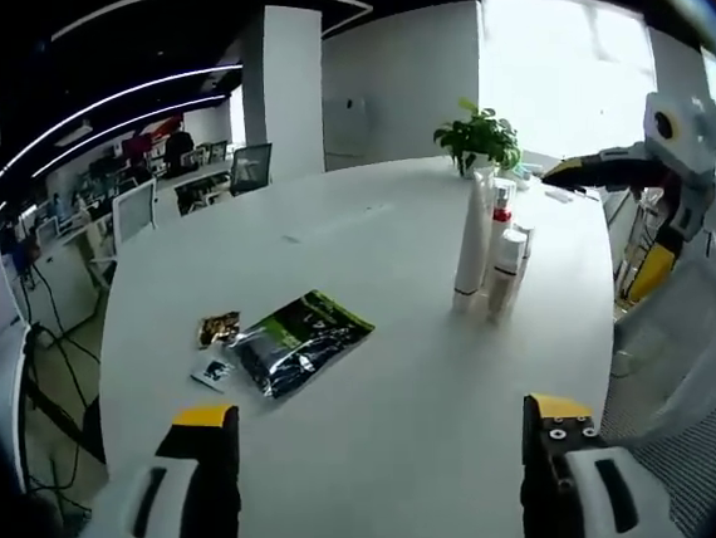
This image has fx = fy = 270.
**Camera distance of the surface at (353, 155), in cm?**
~343.6 cm.

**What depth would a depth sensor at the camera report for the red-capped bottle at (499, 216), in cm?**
~29.2 cm.

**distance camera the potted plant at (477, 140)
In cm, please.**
~90.5 cm.

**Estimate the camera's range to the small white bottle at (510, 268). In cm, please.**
~25.6 cm.

